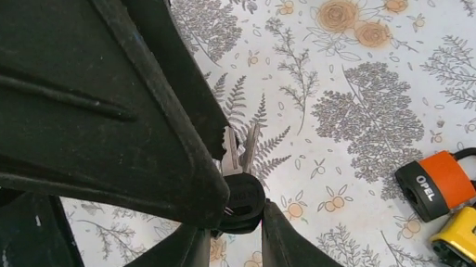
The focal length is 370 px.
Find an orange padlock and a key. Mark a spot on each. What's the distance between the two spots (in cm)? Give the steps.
Orange padlock: at (435, 184), depth ≈ 27.1 cm
Key: at (243, 212), depth ≈ 13.7 cm
Offset in the image plane ≈ 14.5 cm
Depth offset = 27.1 - 13.7 = 13.4 cm
Straight-line distance = √(offset in the image plane² + depth offset²) = √(14.5² + 13.4²) = 19.7 cm
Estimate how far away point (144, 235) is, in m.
0.337
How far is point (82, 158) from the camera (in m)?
0.091
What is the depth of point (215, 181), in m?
0.096
